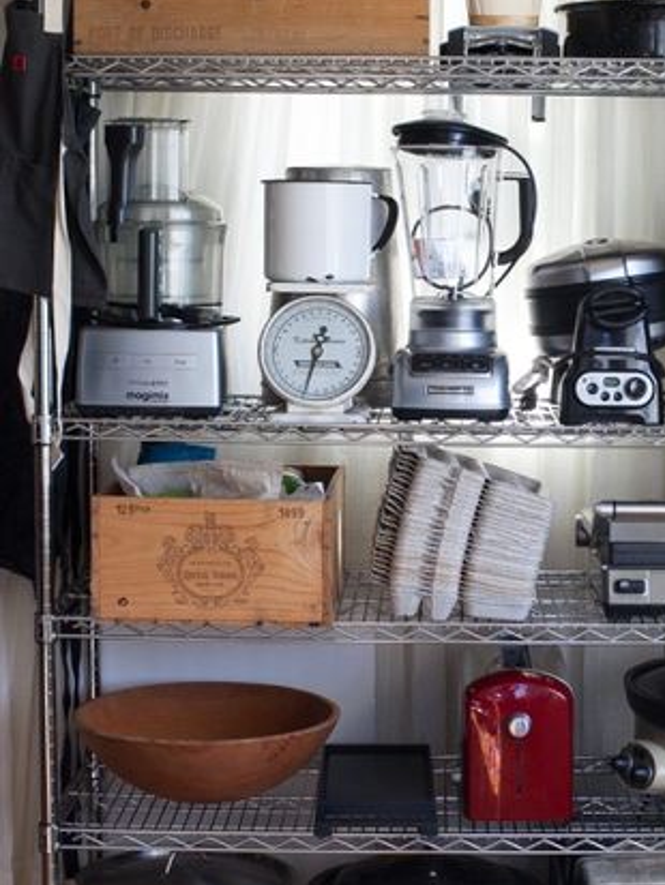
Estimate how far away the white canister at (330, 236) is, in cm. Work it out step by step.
Endpoints: (263, 227), (396, 227)
Actual span ≈ 20.5 cm
Span in pixels = 396 - 263 = 133 px
Focal length ≈ 2020 px
Depth = focal length × actual span / span in pixels = 2020 × 20.5 / 133 = 311.4 cm
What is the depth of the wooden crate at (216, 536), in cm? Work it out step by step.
Endpoints: (90, 548), (343, 548)
Actual span ≈ 38.3 cm
Span in pixels = 343 - 90 = 253 px
Depth = focal length × actual span / span in pixels = 2020 × 38.3 / 253 = 305.8 cm
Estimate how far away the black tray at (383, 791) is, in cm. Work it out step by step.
Endpoints: (316, 791), (435, 790)
Actual span ≈ 19.1 cm
Span in pixels = √((435 - 316)² + (791 - 790)²) = 119 px
Depth = focal length × actual span / span in pixels = 2020 × 19.1 / 119 = 324.2 cm
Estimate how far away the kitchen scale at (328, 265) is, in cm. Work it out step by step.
Endpoints: (330, 166), (330, 410)
Actual span ≈ 37.7 cm
Span in pixels = 410 - 166 = 244 px
Depth = focal length × actual span / span in pixels = 2020 × 37.7 / 244 = 312.1 cm
